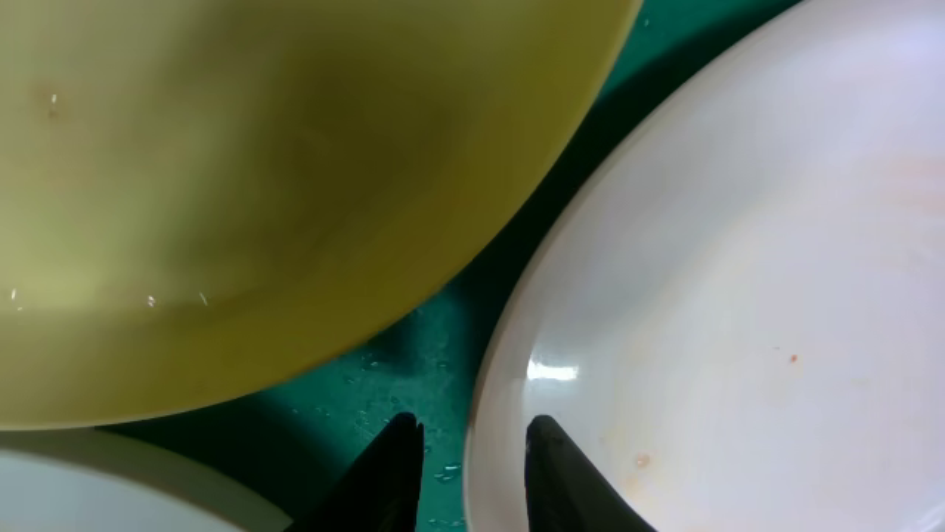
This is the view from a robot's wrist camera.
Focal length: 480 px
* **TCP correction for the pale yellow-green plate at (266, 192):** Left: 4 cm; up: 5 cm
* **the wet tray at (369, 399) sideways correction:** Left: 2 cm
